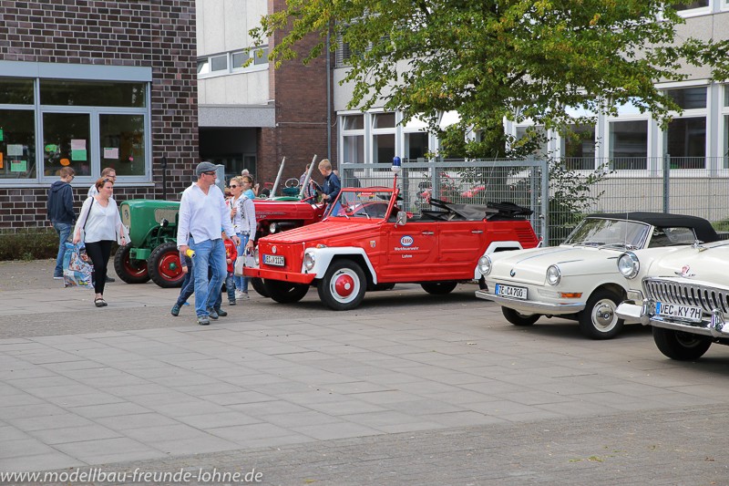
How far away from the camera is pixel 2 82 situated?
21.6 m

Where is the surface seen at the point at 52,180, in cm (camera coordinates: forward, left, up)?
(2200, 666, 132)

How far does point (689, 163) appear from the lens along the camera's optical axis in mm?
20469

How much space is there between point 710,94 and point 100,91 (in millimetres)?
13931

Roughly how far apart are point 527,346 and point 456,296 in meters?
4.58

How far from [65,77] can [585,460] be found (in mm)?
18309

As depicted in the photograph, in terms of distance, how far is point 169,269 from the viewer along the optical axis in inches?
638

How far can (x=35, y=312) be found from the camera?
13.2 m

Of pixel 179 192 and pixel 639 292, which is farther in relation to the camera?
pixel 179 192

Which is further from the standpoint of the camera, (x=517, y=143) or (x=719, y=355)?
(x=517, y=143)

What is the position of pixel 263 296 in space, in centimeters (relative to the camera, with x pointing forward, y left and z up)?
(1502, 147, -78)

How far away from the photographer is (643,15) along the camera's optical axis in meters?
17.1

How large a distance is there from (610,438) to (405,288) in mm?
9864

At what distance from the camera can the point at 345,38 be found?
18562 millimetres

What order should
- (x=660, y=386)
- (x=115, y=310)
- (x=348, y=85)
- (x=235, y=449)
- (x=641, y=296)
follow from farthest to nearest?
(x=348, y=85), (x=115, y=310), (x=641, y=296), (x=660, y=386), (x=235, y=449)

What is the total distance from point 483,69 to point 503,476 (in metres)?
11.9

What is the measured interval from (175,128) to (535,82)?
9.27 m

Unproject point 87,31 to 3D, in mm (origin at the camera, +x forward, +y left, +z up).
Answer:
(22266, 5969, 4563)

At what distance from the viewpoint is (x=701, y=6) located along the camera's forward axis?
24.3 m

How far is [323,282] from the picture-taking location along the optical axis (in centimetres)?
1309

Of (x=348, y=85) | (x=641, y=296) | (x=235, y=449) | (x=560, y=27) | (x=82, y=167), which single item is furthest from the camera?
(x=348, y=85)

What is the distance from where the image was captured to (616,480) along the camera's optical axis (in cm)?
568

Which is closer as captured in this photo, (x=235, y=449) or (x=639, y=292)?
(x=235, y=449)
